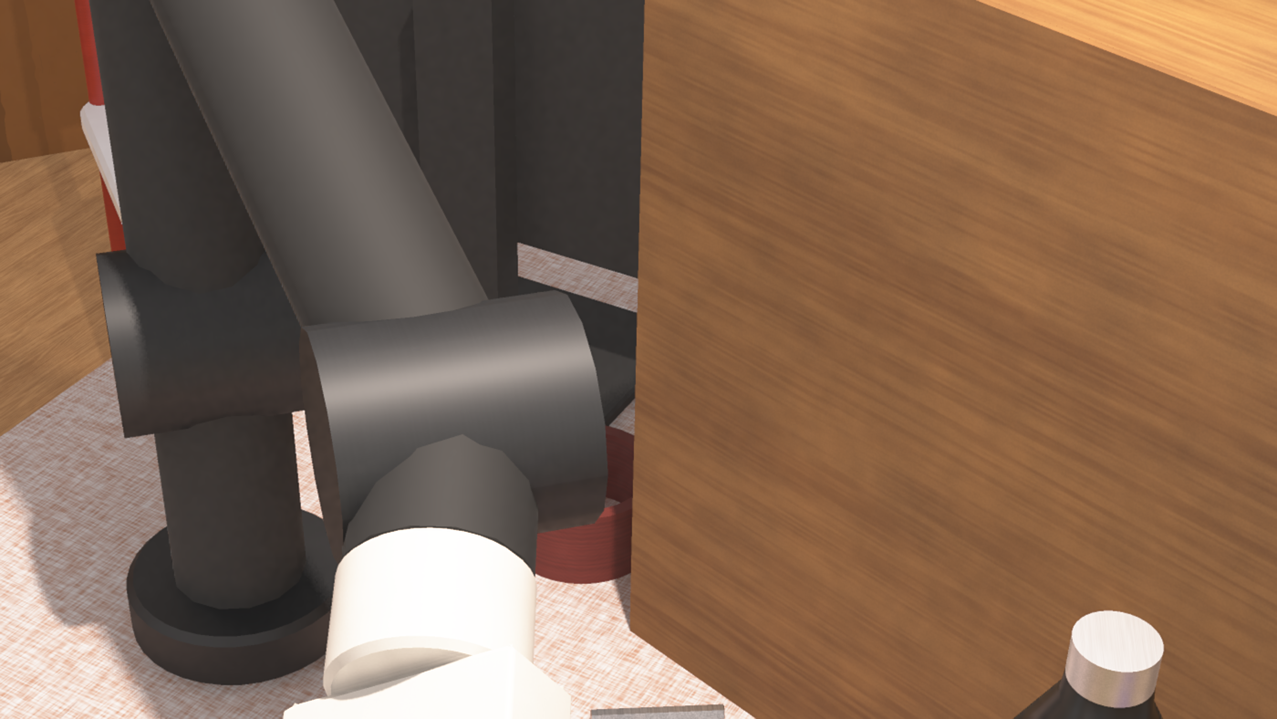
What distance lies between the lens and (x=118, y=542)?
1.186 m

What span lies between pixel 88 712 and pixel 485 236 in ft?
1.246

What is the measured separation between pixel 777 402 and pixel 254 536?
297 mm

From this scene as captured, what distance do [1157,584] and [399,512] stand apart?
31.8 centimetres

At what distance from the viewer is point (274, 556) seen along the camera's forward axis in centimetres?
107.9

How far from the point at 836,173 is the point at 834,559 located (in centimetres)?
20.6

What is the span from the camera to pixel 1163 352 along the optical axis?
78.1cm

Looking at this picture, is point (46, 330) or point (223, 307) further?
point (46, 330)

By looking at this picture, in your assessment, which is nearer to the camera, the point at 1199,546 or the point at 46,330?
the point at 1199,546

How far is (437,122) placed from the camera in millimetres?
1234

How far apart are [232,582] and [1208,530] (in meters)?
0.525

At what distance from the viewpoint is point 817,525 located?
97.5 cm

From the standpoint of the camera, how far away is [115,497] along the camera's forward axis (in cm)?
122.1

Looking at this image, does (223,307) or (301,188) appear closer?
(301,188)

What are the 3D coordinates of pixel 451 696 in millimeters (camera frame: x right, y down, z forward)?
(-64, 115, 688)

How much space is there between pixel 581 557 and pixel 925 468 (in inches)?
11.94

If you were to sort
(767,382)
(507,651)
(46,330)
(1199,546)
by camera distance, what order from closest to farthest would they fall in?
1. (507,651)
2. (1199,546)
3. (767,382)
4. (46,330)

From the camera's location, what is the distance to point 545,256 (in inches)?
57.57

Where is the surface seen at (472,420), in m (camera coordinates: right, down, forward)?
(-0.062, 0.023, 0.751)

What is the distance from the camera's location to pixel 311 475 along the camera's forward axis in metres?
1.243

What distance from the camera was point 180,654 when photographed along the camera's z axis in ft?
3.536

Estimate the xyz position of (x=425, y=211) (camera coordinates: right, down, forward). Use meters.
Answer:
(-0.086, -0.060, 0.813)

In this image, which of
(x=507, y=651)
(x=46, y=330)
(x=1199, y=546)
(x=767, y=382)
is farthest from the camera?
(x=46, y=330)
